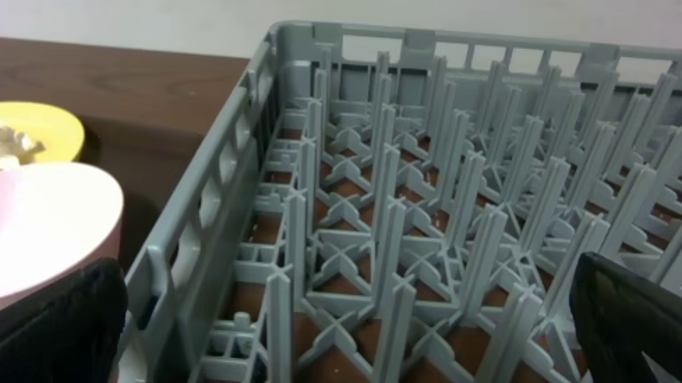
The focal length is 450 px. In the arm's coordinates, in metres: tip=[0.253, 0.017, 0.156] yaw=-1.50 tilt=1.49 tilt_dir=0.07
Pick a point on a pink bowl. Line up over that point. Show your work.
Pink bowl: at (10, 236)
Going straight down, the gripper lands: below the image
Gap right in the image ≈ -0.215 m
Gap up in the image ≈ 0.159 m
Image right, in the arm's axes = (cos(yaw), sin(yaw)) = (cos(-1.50), sin(-1.50)) = (0.071, -0.997)
Image up, in the arm's axes = (-sin(yaw), cos(yaw)) = (0.997, 0.071)
Move = gap right * image right + gap up * image up = -0.215 * (0.071, -0.997) + 0.159 * (0.997, 0.071) = (0.143, 0.226) m
Goal = tip + move = (0.253, 0.017) + (0.143, 0.226) = (0.396, 0.243) m
Length of the move = sqrt(0.143^2 + 0.226^2) = 0.267 m
Lined up before moving (within 0.02 m)? 0.267 >= 0.02, so no
